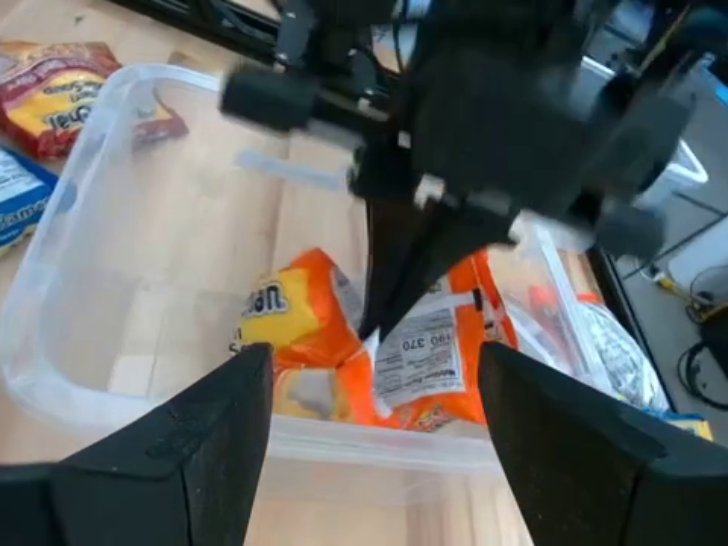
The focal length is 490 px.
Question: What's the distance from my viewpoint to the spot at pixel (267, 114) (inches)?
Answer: 6.7 in

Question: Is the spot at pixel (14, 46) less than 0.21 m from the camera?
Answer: no

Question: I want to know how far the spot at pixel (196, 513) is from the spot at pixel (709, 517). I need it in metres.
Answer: 0.057 m

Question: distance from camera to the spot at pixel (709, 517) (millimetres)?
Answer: 52 mm

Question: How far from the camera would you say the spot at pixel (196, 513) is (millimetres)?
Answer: 61 mm

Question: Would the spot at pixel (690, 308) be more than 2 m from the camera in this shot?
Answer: yes

